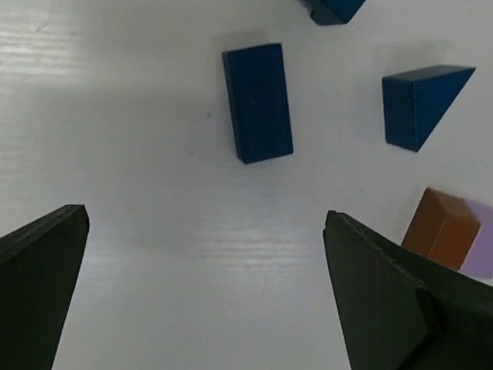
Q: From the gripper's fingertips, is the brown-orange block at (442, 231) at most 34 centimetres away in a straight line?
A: yes
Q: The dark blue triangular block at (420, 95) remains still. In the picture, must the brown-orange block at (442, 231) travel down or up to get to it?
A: up
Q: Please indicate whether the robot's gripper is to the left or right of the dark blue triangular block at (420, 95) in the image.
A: left
